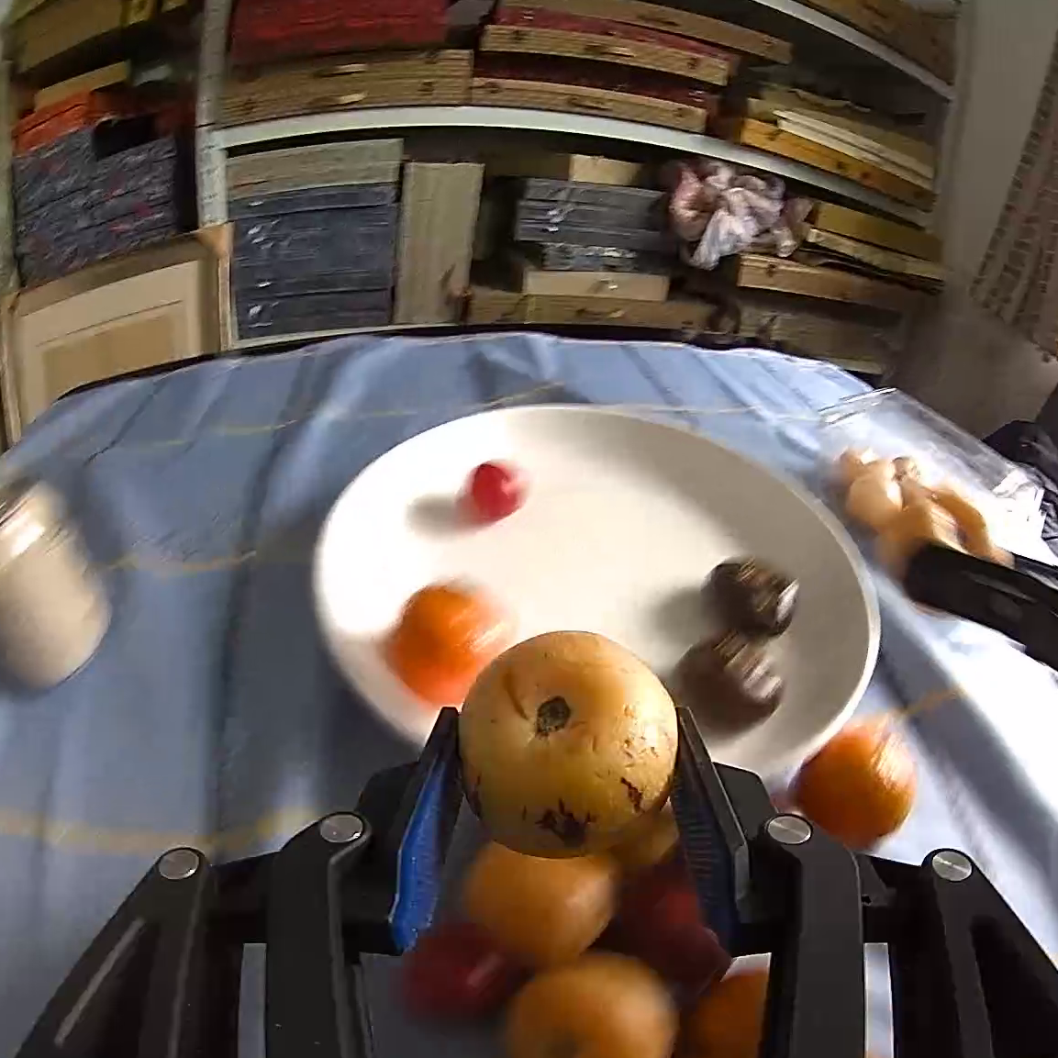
<question>If the camera fired its flash, would the speckled fruit at column 567, row 744 catch more of that light than the red fruit at column 496, row 489?</question>
<answer>yes</answer>
<question>If they were matching objects, which would take up more pixels in this wrist-camera shot, the speckled fruit at column 567, row 744 or the red fruit at column 496, row 489?</question>
<answer>the speckled fruit</answer>
